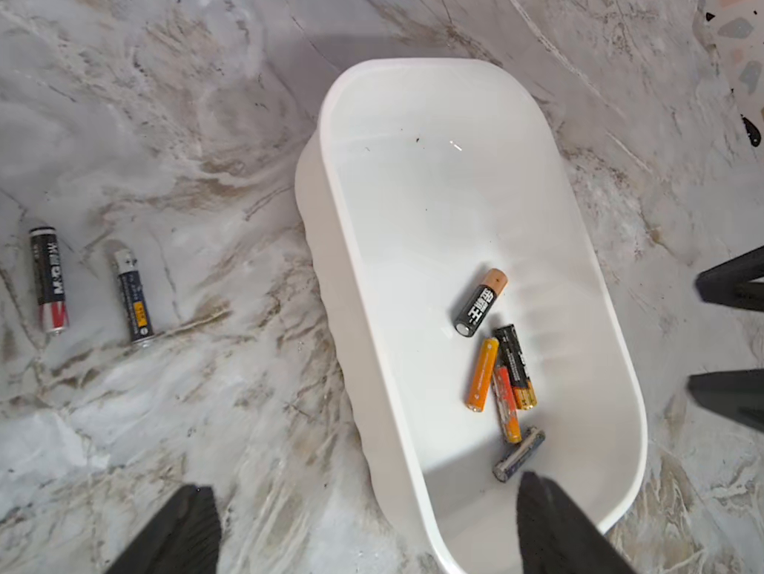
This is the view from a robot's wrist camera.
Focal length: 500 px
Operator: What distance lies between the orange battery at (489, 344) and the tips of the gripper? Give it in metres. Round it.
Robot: Approx. 0.23 m.
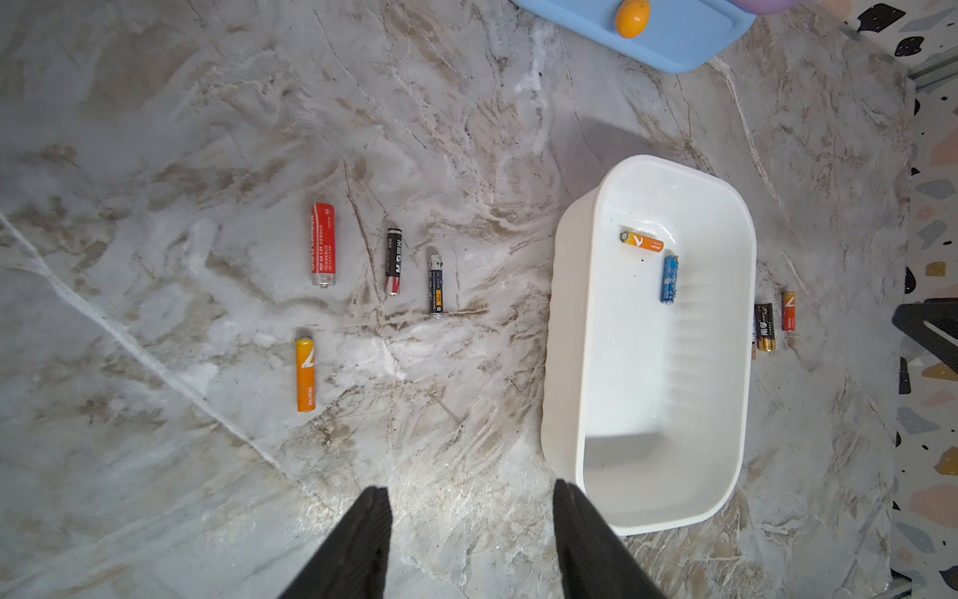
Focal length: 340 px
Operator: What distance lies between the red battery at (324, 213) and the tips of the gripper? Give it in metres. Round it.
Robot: Approx. 0.18 m.
